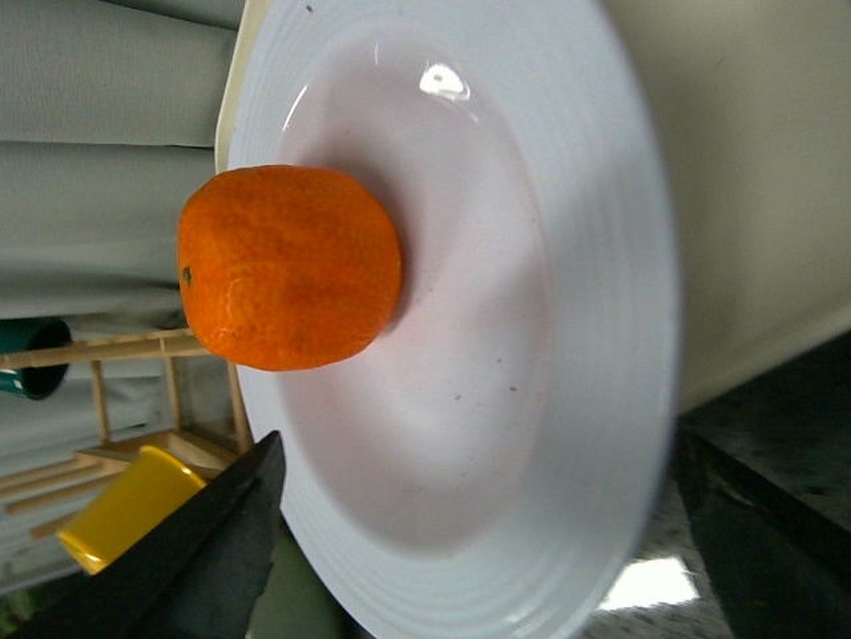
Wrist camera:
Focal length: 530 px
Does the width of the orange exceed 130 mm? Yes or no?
no
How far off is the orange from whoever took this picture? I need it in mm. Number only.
151
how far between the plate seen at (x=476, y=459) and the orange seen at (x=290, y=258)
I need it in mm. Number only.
82
